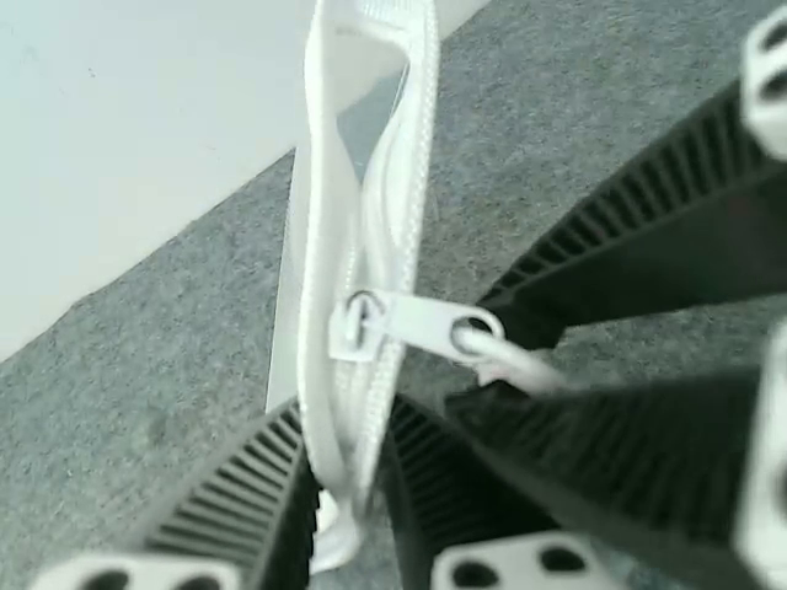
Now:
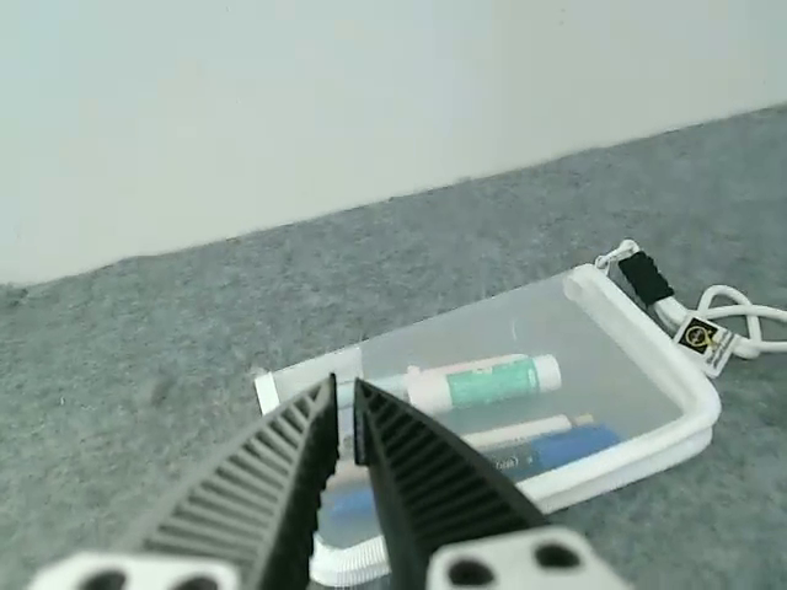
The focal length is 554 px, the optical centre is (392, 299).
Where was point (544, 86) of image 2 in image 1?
out of view
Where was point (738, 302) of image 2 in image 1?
moved
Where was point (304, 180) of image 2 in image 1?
[220, 145]
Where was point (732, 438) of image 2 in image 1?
hidden
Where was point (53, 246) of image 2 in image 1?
[9, 312]
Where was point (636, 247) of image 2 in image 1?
moved
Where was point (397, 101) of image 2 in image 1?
[279, 20]
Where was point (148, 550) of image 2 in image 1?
on the gripper
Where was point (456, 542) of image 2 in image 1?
on the gripper
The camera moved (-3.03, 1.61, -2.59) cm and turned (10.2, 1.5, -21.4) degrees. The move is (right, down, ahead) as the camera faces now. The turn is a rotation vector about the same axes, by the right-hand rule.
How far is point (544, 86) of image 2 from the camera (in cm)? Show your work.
Match in image 1: out of view, so can't triangulate
Depth by eye ≈ 47.1 cm
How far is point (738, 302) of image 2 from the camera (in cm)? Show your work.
Match in image 1: it moved, so can't triangulate
Depth by eye ≈ 30.6 cm
